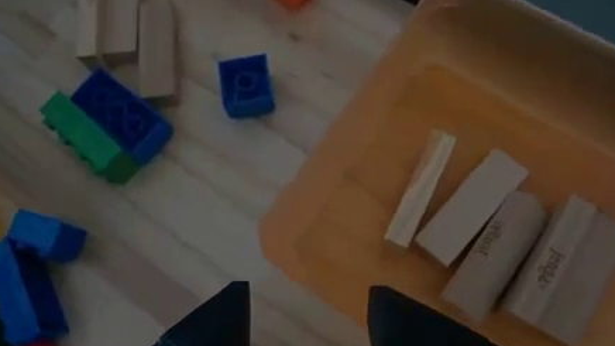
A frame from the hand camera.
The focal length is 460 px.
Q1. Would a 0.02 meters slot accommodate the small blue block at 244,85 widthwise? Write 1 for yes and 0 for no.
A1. 0

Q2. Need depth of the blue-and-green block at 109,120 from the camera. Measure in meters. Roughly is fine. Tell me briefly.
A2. Roughly 0.30 meters.

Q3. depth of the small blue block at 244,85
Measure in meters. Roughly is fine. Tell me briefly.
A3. It's 0.30 meters away.

